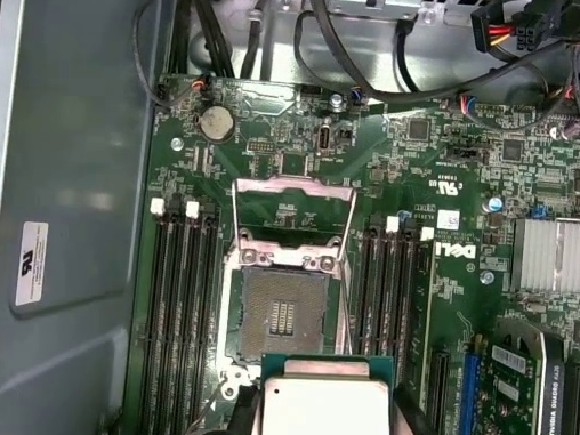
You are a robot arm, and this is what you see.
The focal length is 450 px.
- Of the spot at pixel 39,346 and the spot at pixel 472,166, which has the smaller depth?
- The spot at pixel 39,346.
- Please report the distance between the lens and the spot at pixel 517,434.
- 8.3 inches.
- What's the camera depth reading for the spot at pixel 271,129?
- 11.0 inches.
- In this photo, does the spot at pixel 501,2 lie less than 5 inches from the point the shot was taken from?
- No.
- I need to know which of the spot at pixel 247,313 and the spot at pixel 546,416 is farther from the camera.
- The spot at pixel 247,313.
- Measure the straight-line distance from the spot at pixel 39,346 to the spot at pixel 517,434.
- 8.5 inches.
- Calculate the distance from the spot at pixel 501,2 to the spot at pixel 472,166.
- 3.5 inches.
